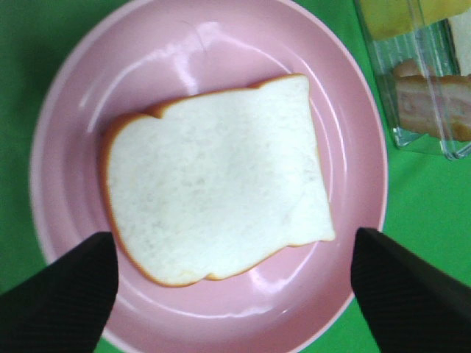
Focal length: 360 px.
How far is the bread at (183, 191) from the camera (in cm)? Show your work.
Physical size ≈ 12.7 cm
Edge pixels: (106, 209), (319, 162)
Size in pixels = √((319 − 106)² + (209 − 162)²) = 218 px
Depth = focal length × physical size ÷ size in pixels = 360 × 12.7 ÷ 218 = 21.0 cm
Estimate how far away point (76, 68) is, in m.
0.16
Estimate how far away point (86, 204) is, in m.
0.18
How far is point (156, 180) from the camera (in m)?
0.18
